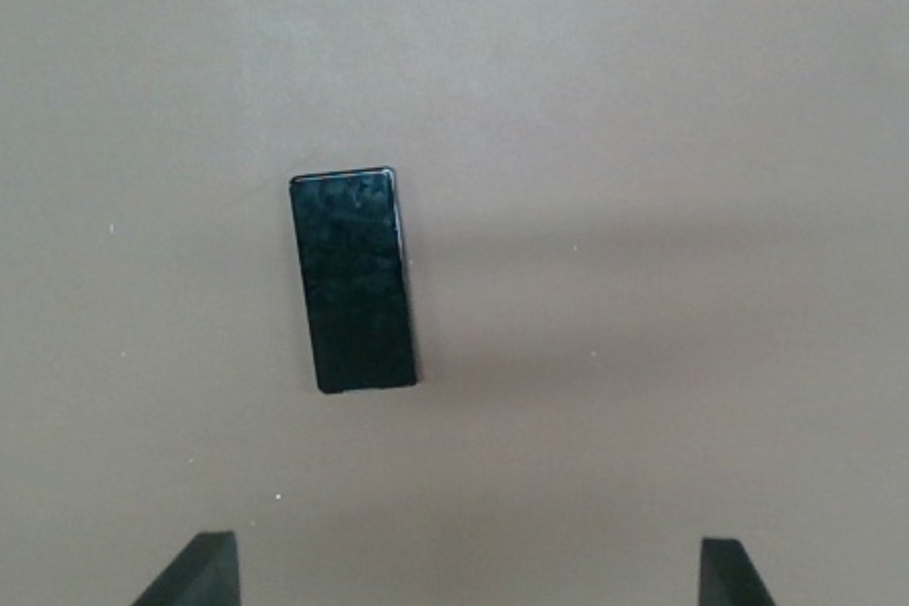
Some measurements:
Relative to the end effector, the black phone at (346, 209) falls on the left.
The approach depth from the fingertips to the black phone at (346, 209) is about 39.0cm.
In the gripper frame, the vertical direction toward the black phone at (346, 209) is up.
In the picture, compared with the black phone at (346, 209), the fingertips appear lower.
